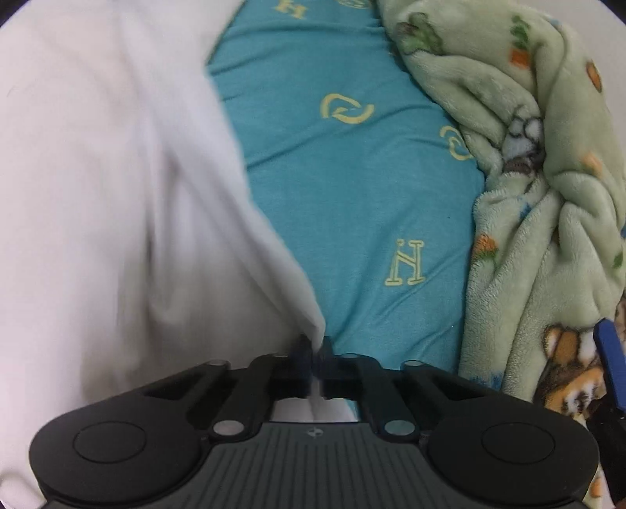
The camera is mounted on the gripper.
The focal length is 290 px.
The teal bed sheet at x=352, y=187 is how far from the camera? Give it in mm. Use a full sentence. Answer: In this image, the depth of the teal bed sheet at x=352, y=187 is roughly 235 millimetres.
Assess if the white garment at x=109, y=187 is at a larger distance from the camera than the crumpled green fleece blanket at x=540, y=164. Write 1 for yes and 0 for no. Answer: 0
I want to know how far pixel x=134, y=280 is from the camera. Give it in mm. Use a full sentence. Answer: Looking through the camera, pixel x=134, y=280 is about 123 millimetres away.
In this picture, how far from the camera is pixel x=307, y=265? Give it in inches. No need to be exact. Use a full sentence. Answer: Pixel x=307, y=265 is at a depth of 8 inches.
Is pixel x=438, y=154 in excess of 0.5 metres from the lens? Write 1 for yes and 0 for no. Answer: 0
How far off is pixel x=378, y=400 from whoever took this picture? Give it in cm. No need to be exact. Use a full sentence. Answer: The distance between the lens and pixel x=378, y=400 is 7 centimetres.
